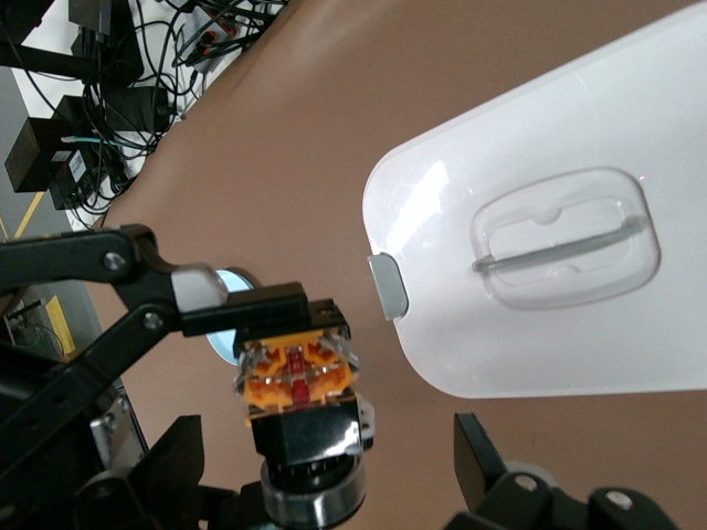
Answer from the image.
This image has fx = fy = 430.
Q: Tell me how far into the scene the spot at pixel (498, 440) sits, measured from the camera. (Unit: cm) No need to be exact.
A: 55
Q: Point to any box.
A: (551, 277)
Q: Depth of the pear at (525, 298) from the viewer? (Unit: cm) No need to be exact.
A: Not in the image
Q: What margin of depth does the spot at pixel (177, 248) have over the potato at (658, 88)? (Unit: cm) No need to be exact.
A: Not visible
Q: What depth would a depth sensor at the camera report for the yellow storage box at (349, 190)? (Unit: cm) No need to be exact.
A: Can't see any yellow storage box
